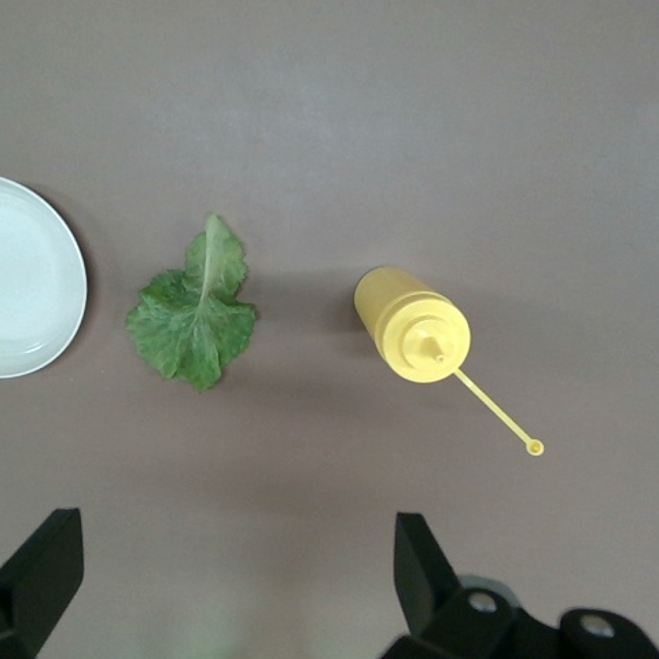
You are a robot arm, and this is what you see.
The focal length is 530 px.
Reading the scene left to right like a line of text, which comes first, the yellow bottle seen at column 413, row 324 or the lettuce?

The lettuce.

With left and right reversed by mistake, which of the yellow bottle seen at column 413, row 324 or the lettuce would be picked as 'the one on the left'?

The yellow bottle.

